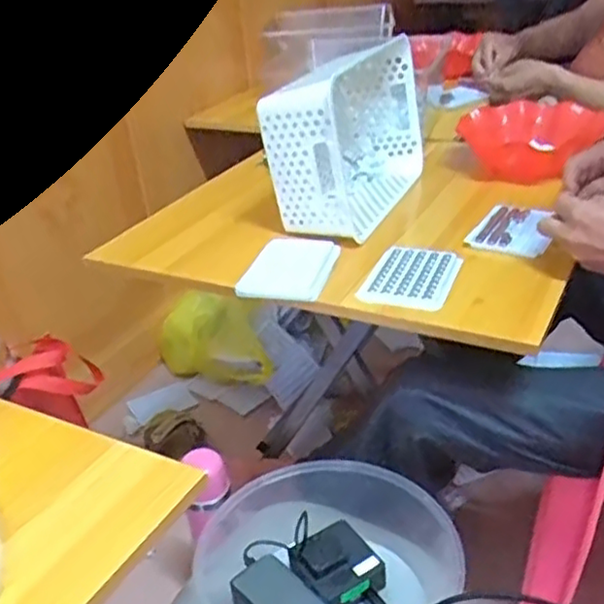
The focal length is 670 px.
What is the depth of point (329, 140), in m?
0.869
